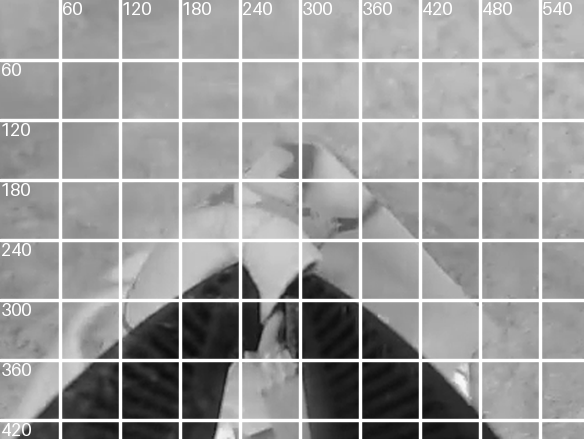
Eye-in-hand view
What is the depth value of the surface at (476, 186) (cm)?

25.1

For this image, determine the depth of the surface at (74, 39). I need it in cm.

22.9

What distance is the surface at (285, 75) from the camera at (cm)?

23.8

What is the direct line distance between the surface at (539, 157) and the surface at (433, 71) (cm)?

5.6

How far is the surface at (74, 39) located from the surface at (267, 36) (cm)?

7.1

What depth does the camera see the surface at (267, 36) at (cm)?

23.5

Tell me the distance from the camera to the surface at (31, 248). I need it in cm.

23.7

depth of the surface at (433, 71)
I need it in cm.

24.3

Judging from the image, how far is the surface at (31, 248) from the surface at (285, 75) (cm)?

11.5

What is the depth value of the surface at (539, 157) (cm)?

25.2

